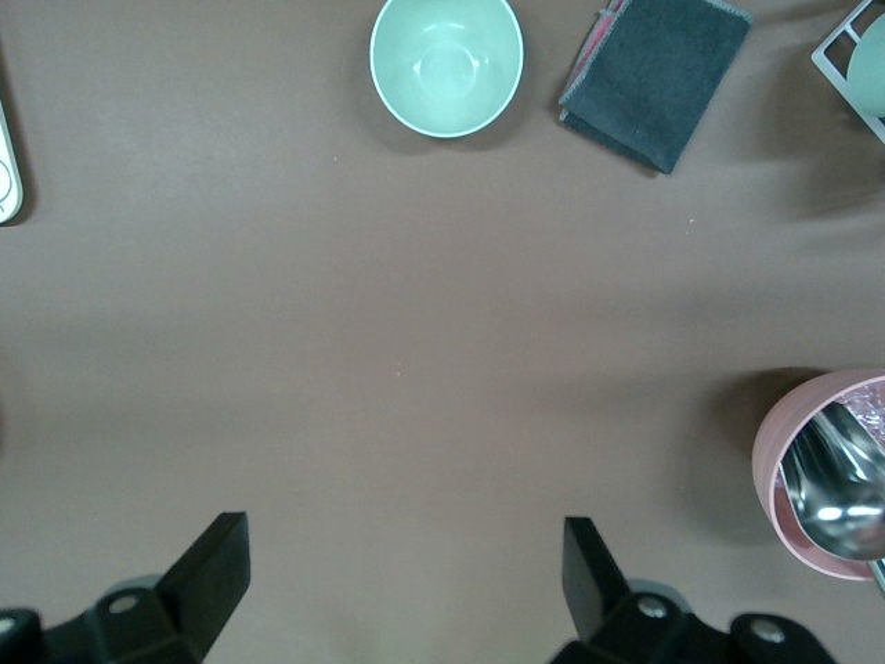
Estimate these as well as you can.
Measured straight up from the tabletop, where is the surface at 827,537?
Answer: 0.076 metres
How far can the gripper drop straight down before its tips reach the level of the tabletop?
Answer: 0.364 metres
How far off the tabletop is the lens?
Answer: 0.507 metres
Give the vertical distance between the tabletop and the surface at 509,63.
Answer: 0.036 metres
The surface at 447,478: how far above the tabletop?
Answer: 0.000 metres
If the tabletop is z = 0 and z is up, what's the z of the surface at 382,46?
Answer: 0.041 metres
